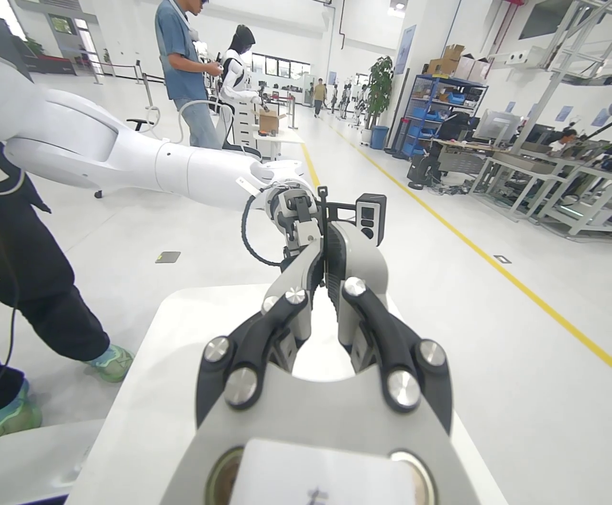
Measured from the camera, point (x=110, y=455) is 12in away.
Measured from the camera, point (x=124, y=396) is 14in away.
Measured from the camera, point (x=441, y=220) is 104in away.
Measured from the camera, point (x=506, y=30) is 194in away.
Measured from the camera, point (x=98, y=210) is 73in away.
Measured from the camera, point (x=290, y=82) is 239in away.
